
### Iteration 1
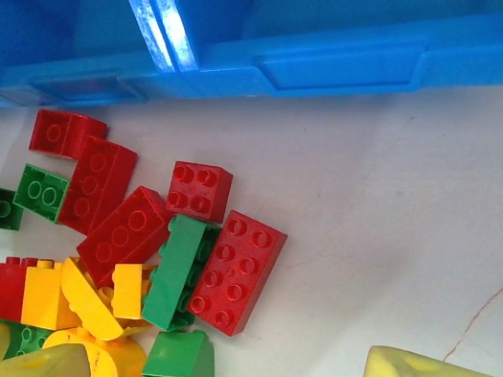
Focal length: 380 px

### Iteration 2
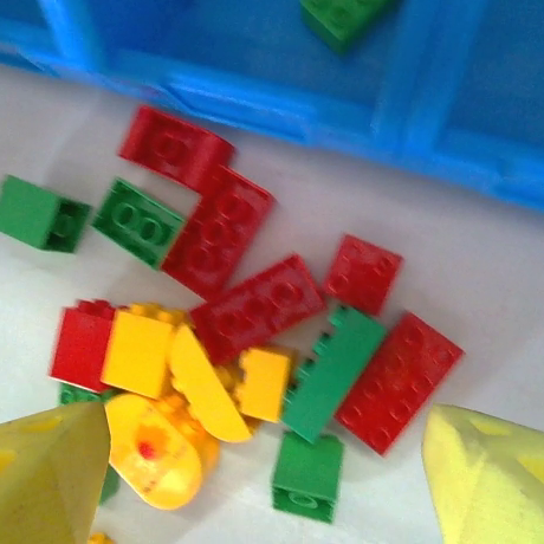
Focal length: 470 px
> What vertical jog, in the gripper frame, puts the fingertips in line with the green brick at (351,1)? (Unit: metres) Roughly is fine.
Shift 0.08 meters up to line up.

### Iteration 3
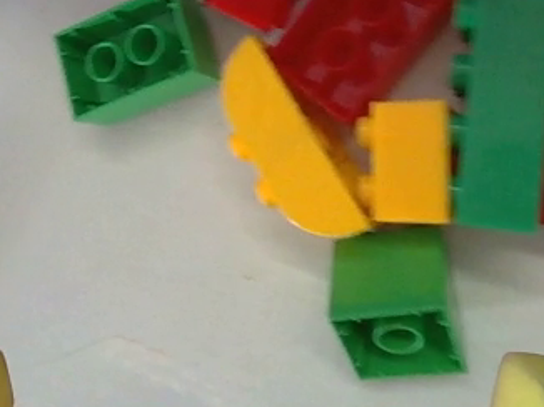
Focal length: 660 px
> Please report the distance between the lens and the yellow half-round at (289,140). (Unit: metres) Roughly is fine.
Somewhere near 0.18 meters.

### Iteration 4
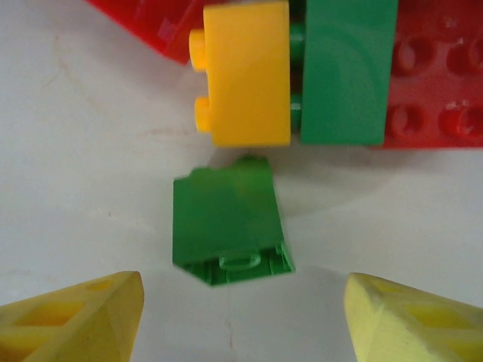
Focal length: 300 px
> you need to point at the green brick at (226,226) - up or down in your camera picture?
The answer is up.
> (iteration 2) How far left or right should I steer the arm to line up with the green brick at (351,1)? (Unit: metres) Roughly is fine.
Best guess: 0.04 meters to the right.
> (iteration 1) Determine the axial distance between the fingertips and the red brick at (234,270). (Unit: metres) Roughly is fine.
Around 0.11 meters forward.
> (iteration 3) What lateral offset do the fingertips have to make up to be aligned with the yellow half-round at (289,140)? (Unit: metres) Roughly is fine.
Close to 0.01 meters to the right.
